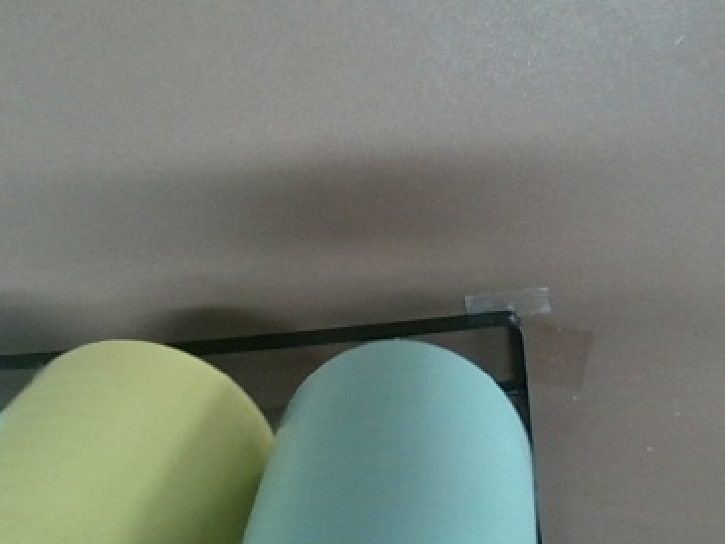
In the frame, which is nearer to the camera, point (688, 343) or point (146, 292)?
point (688, 343)

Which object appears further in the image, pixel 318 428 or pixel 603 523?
pixel 603 523

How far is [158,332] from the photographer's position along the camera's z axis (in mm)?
295

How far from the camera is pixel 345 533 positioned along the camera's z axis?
136 millimetres

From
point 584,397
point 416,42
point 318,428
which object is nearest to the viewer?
point 318,428

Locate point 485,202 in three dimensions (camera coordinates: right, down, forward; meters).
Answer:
(0.044, -0.024, 0.268)

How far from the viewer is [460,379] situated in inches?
7.57

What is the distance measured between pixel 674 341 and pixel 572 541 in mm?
92

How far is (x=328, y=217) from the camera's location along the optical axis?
277 mm

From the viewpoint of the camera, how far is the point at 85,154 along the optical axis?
282mm

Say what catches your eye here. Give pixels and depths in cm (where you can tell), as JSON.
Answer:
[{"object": "yellow cup", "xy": [62, 533], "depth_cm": 14.8}, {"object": "black wire rack", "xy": [298, 341]}, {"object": "sage green cup", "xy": [375, 533], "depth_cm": 13.5}]

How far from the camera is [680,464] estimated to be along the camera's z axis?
28.2cm

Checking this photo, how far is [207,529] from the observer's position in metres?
0.17

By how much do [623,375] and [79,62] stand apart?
222 millimetres

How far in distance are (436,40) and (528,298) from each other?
0.311ft

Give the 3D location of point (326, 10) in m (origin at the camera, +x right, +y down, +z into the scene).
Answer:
(-0.011, -0.085, 0.261)

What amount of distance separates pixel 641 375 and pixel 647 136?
87 mm

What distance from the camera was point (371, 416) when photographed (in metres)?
0.17
